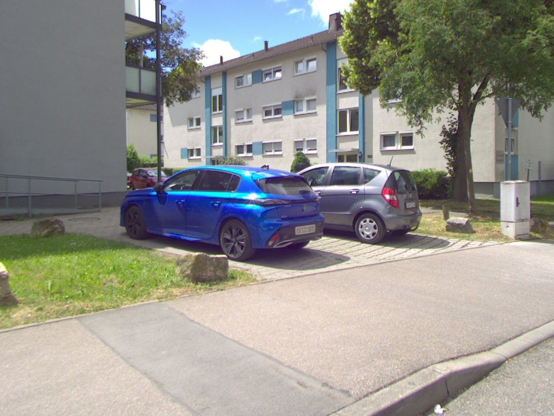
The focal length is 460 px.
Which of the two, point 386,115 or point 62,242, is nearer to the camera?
point 62,242

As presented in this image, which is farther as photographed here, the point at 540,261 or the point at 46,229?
the point at 46,229

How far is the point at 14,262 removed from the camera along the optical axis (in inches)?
250

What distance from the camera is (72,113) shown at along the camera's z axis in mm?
14164

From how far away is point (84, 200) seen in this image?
1467 centimetres

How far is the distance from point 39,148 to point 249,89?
2308cm

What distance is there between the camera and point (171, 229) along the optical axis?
26.7 ft

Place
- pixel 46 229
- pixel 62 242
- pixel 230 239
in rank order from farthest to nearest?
pixel 46 229 → pixel 62 242 → pixel 230 239

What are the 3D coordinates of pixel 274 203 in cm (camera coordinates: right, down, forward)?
(-4, -7, 693)

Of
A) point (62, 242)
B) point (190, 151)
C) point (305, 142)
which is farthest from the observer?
point (190, 151)

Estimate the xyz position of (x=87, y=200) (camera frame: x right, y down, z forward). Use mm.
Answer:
(-6153, -237, 14738)

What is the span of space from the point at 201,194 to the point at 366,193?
11.6 feet

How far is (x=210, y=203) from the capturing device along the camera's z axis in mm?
7494

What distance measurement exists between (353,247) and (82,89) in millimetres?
10530

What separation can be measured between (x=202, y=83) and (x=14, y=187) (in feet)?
92.3

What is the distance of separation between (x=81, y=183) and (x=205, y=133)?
25.2m

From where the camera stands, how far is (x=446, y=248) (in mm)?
8669

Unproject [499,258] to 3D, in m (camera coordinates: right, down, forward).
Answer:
(3.70, 0.80, 7.74)

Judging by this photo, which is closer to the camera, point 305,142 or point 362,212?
point 362,212

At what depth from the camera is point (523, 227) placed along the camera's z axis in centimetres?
1014

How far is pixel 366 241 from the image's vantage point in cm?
932

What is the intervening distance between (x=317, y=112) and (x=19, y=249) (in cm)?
2459

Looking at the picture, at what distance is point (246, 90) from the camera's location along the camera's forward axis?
115ft
